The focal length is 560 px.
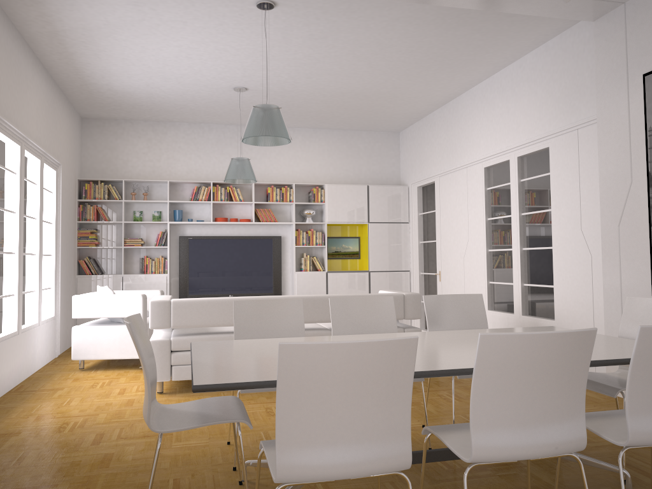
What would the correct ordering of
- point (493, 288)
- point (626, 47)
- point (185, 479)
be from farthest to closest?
1. point (493, 288)
2. point (626, 47)
3. point (185, 479)

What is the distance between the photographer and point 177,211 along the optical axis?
8.93 metres

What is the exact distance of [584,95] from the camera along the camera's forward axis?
5.48 meters

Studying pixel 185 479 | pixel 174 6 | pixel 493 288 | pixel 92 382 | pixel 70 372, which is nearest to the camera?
pixel 185 479

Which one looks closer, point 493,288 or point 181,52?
point 181,52

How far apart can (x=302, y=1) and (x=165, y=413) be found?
3779 millimetres

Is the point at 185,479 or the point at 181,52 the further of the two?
the point at 181,52

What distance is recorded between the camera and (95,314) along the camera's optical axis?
6247 mm

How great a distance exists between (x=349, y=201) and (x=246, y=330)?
5996mm

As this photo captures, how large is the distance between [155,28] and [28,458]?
4013mm

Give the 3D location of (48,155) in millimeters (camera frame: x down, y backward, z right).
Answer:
(-921, -6699, -3290)

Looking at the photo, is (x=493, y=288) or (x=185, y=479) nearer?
(x=185, y=479)

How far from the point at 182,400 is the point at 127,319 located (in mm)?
2471

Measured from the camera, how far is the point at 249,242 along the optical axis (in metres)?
9.32

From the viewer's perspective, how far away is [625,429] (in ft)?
7.75

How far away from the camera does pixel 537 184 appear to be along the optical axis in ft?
20.6

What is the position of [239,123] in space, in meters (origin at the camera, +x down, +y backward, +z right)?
(-1.82, -9.41, -1.45)

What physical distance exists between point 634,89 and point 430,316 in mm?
2596

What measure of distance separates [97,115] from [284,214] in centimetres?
332

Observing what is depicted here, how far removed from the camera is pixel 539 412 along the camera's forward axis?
2.04 meters

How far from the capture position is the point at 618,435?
7.55 ft

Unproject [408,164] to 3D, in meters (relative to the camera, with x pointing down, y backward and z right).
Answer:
(-1.19, -9.83, 1.44)

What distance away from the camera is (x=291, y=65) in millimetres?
6690
